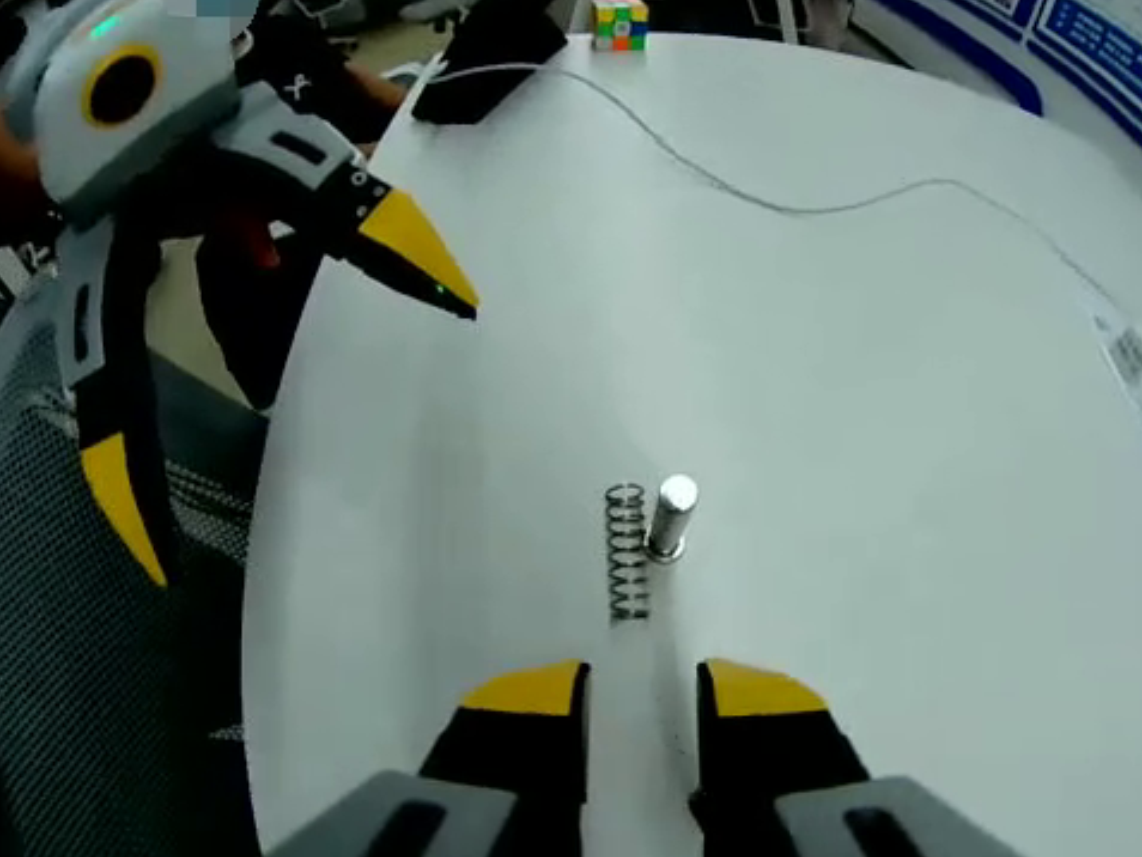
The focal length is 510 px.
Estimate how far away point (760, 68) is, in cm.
43.5
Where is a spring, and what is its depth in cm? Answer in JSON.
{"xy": [623, 499], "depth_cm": 20.5}
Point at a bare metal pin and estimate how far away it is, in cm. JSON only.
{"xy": [676, 494], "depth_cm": 14.6}
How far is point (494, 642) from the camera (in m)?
0.175
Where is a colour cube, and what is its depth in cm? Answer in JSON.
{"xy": [618, 15], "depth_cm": 40.7}
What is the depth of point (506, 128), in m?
0.347
